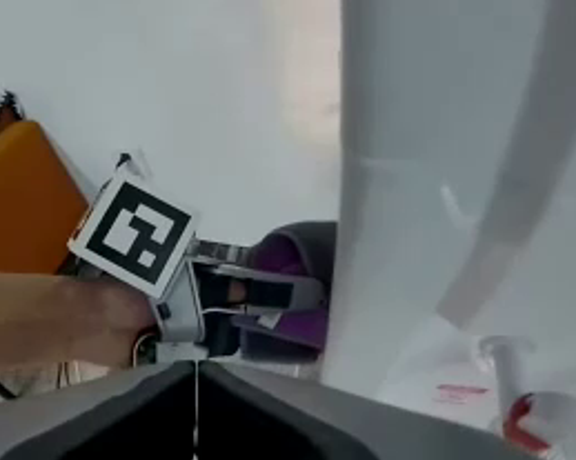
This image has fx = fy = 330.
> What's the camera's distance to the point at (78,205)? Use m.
Roughly 0.863 m.
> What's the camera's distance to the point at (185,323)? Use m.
Roughly 0.212 m.
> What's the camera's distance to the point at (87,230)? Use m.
Roughly 0.186 m.
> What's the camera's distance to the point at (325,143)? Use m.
Roughly 0.601 m.
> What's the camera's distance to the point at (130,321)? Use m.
Roughly 0.213 m.
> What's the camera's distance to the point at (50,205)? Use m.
Roughly 0.761 m.
